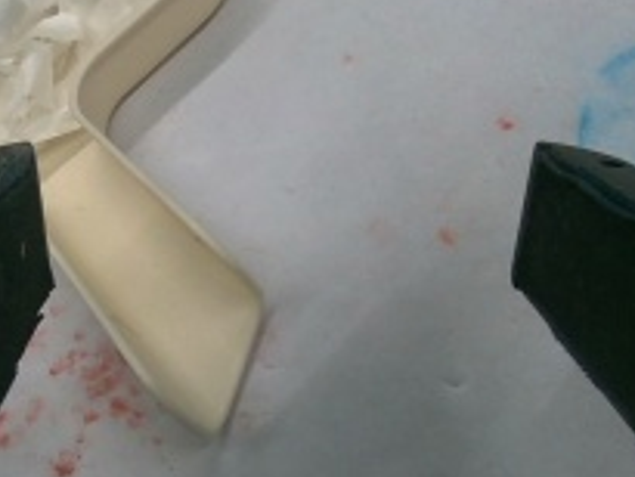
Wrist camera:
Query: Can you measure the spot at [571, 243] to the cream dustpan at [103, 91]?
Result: Looks like 4.8 inches.
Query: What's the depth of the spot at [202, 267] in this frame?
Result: Depth: 6.0 inches.
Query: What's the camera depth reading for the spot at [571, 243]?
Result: Around 3.7 inches.
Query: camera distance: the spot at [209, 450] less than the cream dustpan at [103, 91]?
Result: Yes
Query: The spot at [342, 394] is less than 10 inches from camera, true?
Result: Yes
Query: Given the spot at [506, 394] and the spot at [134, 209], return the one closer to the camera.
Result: The spot at [506, 394] is nearer.
